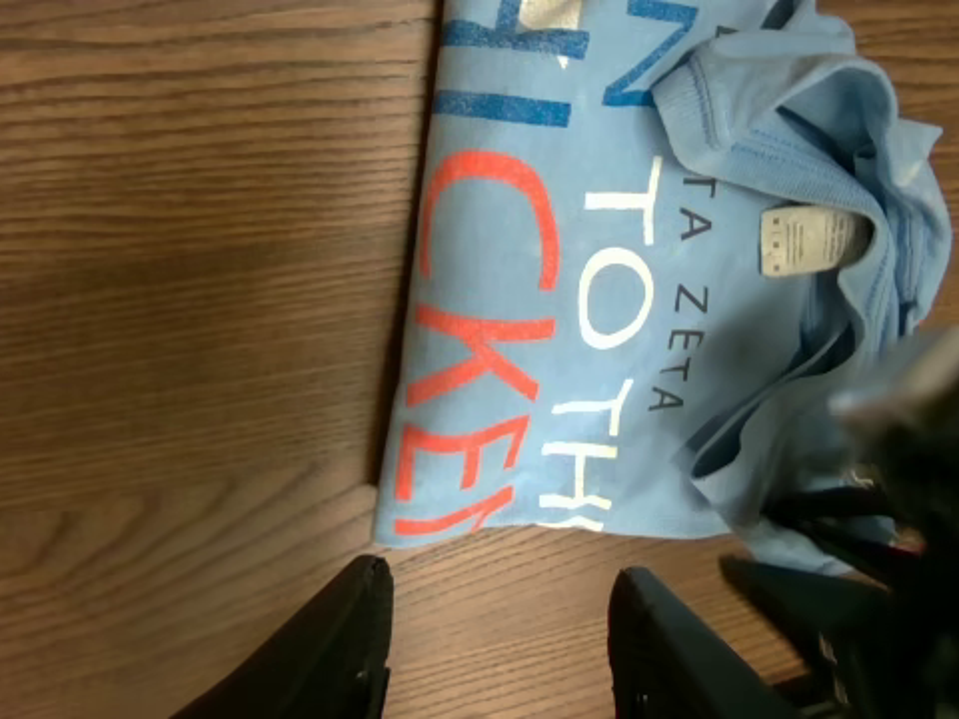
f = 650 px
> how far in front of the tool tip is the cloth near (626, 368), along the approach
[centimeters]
15.4 centimeters
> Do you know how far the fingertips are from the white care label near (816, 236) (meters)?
0.212 meters
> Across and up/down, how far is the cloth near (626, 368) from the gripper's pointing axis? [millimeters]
Right by 47 millimeters / down by 41 millimeters
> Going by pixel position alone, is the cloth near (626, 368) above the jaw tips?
Yes
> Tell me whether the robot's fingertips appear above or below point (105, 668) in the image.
Above
